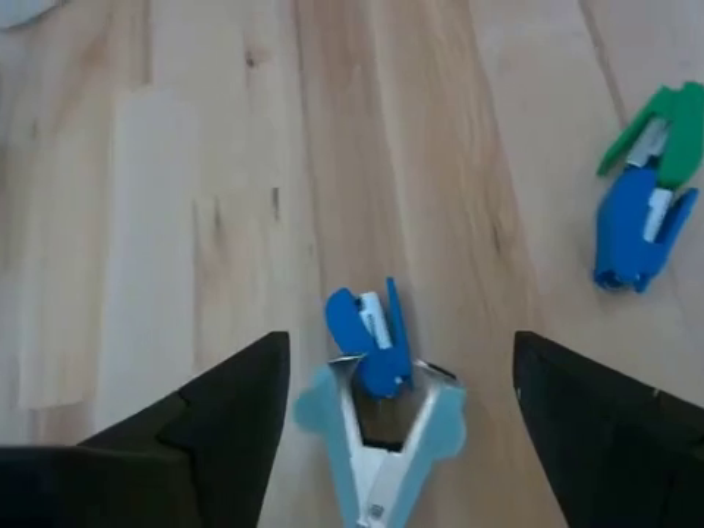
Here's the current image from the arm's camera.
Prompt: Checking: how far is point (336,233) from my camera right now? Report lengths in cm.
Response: 18.8 cm or so.

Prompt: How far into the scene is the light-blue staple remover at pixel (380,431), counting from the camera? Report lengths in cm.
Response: Close to 15.8 cm.

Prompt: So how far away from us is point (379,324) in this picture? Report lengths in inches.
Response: The camera is 6.2 in from point (379,324).

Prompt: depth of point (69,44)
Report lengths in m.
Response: I'd say 0.256 m.

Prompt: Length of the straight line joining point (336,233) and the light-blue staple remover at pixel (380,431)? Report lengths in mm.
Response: I get 76 mm.

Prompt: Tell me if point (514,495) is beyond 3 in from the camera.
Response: Yes.

